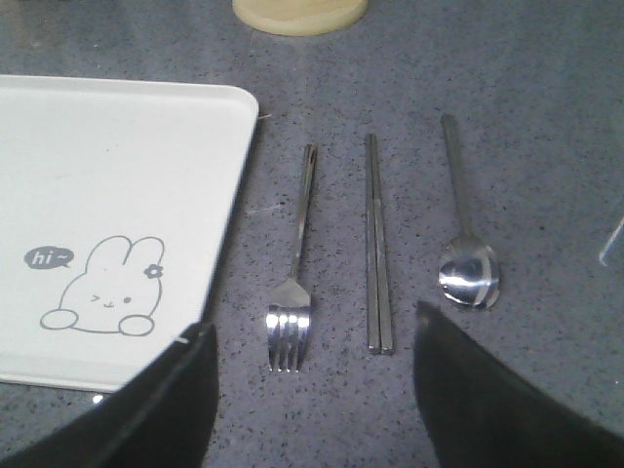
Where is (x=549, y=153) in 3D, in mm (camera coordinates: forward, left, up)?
(369, -183, 53)

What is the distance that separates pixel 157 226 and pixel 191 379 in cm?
25.0

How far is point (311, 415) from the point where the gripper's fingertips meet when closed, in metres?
0.15

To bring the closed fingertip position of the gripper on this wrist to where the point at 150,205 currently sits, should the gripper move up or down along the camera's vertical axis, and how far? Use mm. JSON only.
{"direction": "up", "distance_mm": 44}

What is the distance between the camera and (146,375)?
0.09m

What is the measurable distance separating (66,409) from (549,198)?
327mm

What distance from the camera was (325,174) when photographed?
36.1 centimetres

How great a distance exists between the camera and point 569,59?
451 mm

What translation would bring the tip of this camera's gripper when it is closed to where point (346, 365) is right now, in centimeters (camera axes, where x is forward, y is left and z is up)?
(14.7, -1.8, -4.6)

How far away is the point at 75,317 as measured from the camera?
11.23 inches

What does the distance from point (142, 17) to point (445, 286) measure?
439mm

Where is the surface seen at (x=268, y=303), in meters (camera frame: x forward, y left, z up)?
(0.290, 0.024, -0.049)

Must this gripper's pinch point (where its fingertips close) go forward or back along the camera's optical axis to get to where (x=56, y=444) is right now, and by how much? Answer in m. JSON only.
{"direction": "back", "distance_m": 0.049}

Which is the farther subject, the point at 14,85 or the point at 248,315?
the point at 14,85

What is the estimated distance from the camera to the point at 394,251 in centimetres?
31.3

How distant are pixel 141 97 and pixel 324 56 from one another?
0.576 ft

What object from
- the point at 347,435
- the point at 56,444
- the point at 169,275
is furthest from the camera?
the point at 169,275

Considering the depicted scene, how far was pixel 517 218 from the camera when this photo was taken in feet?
1.07

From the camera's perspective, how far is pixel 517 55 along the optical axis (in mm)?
460

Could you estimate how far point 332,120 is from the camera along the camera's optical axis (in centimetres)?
40.2

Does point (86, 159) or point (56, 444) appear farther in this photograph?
point (86, 159)

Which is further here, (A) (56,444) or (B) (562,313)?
(B) (562,313)

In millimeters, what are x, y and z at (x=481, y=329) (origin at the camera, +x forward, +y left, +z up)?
(276, -98, -61)

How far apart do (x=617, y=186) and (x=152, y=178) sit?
1.104 feet

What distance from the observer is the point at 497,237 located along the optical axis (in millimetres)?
318

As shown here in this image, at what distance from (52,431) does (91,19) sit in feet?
1.46

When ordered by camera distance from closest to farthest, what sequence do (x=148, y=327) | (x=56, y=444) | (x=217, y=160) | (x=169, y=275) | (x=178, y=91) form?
(x=56, y=444)
(x=148, y=327)
(x=169, y=275)
(x=217, y=160)
(x=178, y=91)
